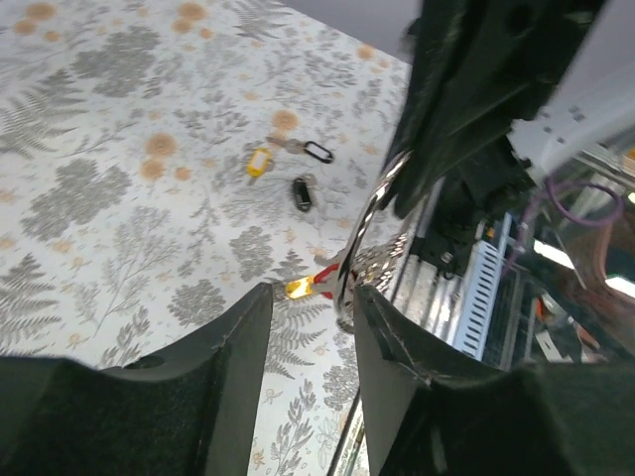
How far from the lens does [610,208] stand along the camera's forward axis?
0.66 meters

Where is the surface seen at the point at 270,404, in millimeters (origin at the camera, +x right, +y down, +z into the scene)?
(-54, 174, 416)

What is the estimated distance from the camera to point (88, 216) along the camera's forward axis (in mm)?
461

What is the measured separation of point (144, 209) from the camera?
1.572ft

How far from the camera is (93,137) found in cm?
50.6

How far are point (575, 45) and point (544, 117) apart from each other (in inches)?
12.52

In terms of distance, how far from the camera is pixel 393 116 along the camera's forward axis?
63.1 centimetres

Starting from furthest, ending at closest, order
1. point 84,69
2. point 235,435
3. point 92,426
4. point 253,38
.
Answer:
point 253,38 → point 84,69 → point 235,435 → point 92,426

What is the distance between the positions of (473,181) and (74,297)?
0.48 meters

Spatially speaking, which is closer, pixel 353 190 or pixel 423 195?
pixel 423 195

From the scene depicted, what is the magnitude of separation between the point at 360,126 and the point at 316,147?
0.300 ft

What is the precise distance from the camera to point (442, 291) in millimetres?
515

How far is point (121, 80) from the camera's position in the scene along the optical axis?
552 mm

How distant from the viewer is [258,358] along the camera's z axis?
0.380ft

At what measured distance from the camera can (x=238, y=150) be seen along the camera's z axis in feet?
1.78

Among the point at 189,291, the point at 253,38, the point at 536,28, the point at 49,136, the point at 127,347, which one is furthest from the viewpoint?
the point at 253,38

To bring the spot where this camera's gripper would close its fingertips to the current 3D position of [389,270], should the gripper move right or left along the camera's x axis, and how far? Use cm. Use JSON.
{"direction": "right", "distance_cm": 4.1}

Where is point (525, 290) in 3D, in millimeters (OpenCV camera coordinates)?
(293, 67, 547)

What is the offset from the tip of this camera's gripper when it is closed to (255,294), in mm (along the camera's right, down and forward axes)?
(-18, -2, -19)

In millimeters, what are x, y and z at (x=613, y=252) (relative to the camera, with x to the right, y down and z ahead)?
(479, 15, 621)

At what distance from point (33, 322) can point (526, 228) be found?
0.66 meters

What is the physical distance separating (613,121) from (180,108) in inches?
20.96

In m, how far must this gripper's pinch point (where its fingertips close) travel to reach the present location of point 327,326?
0.33

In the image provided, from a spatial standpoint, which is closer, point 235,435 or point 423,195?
point 235,435

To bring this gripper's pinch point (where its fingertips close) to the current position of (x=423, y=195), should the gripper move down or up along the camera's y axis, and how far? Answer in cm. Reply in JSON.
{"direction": "up", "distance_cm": 3.9}

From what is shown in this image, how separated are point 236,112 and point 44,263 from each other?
0.32 m

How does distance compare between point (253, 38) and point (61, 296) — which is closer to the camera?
point (61, 296)
